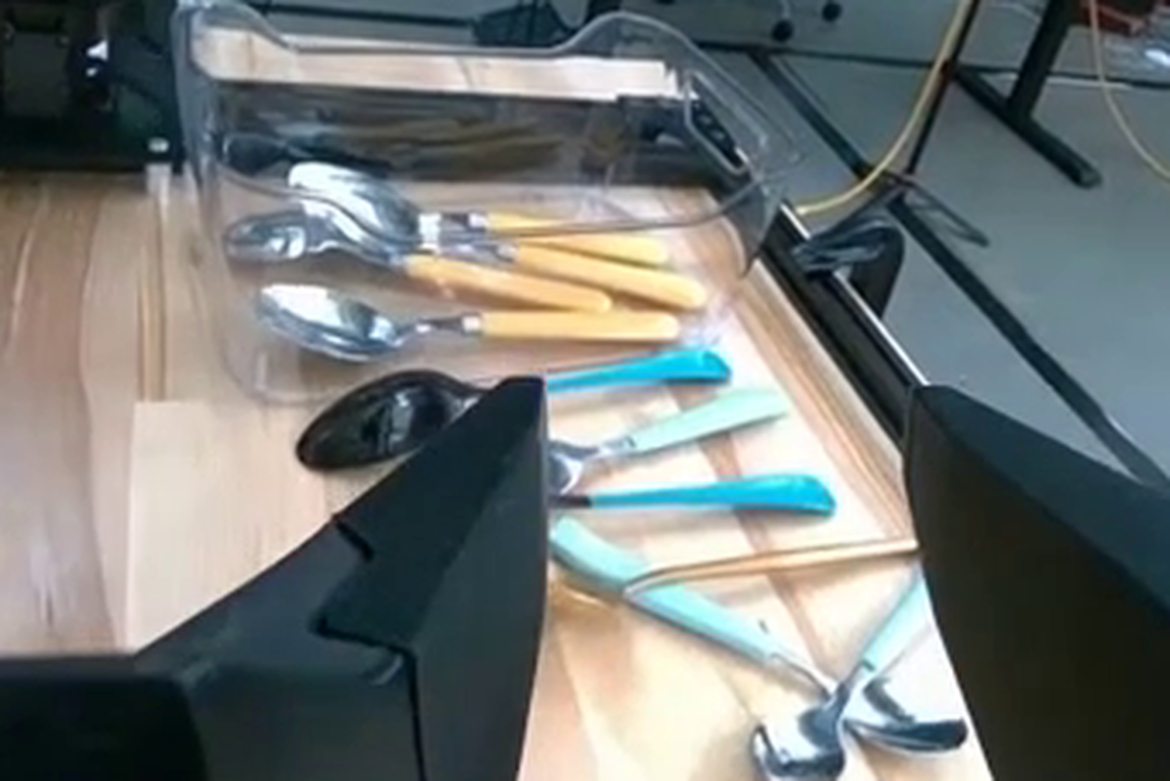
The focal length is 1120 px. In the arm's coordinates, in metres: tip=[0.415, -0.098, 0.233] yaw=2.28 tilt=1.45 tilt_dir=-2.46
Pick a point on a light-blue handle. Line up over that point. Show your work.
Light-blue handle: pixel (693, 366)
Where the gripper would land: below the image
Offset right in the image ≈ 0.058 m
Offset up in the image ≈ 0.333 m
Image right, in the arm's axes = (cos(yaw), sin(yaw)) = (cos(2.28), sin(2.28)) = (-0.651, 0.759)
Image up, in the arm's axes = (-sin(yaw), cos(yaw)) = (-0.759, -0.651)
Move = offset right · image right + offset up · image up = 0.058 · (-0.651, 0.759) + 0.333 · (-0.759, -0.651) = (-0.291, -0.173) m
New position = tip + move = (0.415, -0.098) + (-0.291, -0.173) = (0.124, -0.271) m
Length of the move = √((-0.291)² + (-0.173)²) = 0.339 m
Lined up to begin with (within 0.02 m)? 0.339 ≥ 0.02, so no
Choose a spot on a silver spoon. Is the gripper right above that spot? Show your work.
Silver spoon: pixel (321, 318)
Where the gripper would land: below the image
Offset right in the image ≈ -0.103 m
Offset up in the image ≈ 0.302 m
Image right, in the arm's axes = (cos(yaw), sin(yaw)) = (cos(2.28), sin(2.28)) = (-0.651, 0.759)
Image up, in the arm's axes = (-sin(yaw), cos(yaw)) = (-0.759, -0.651)
Move = offset right · image right + offset up · image up = -0.103 · (-0.651, 0.759) + 0.302 · (-0.759, -0.651) = (-0.162, -0.275) m
New position = tip + move = (0.415, -0.098) + (-0.162, -0.275) = (0.253, -0.373) m
Length of the move = √((-0.162)² + (-0.275)²) = 0.319 m
Lined up (within 0.02 m)? 0.319 ≥ 0.02, so no
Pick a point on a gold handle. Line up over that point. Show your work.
Gold handle: pixel (449, 273)
Where the gripper would land: below the image
Offset right in the image ≈ -0.060 m
Offset up in the image ≈ 0.360 m
Image right, in the arm's axes = (cos(yaw), sin(yaw)) = (cos(2.28), sin(2.28)) = (-0.651, 0.759)
Image up, in the arm's axes = (-sin(yaw), cos(yaw)) = (-0.759, -0.651)
Move = offset right · image right + offset up · image up = -0.060 · (-0.651, 0.759) + 0.360 · (-0.759, -0.651) = (-0.234, -0.280) m
New position = tip + move = (0.415, -0.098) + (-0.234, -0.280) = (0.181, -0.378) m
Length of the move = √((-0.234)² + (-0.280)²) = 0.365 m
Lined up to begin with (within 0.02 m)? 0.365 ≥ 0.02, so no
